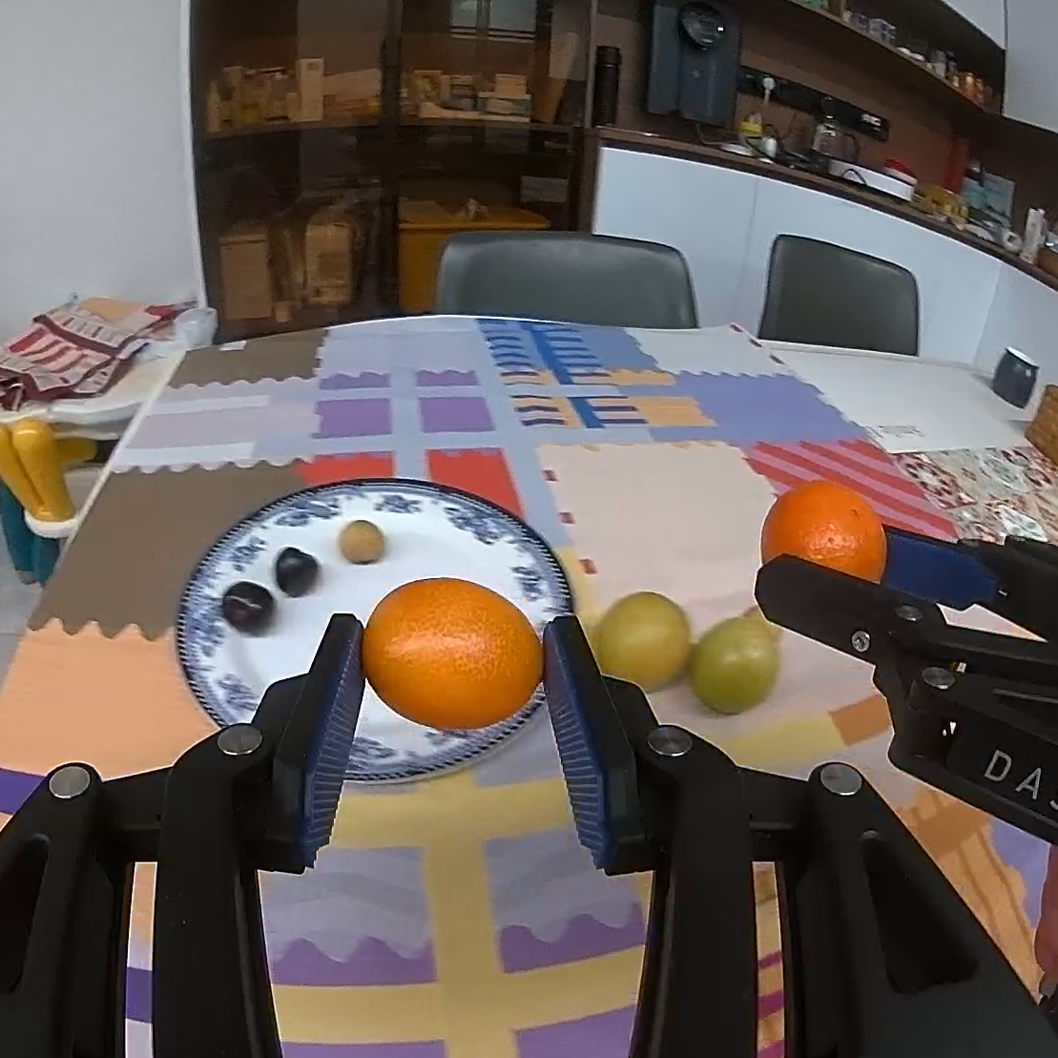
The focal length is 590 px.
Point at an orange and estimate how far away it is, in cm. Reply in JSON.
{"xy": [451, 653], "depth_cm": 10.5}
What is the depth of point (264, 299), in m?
1.28
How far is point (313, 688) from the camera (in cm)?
8.7
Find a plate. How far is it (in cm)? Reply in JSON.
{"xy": [441, 533], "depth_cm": 37.1}
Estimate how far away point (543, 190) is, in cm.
131.1
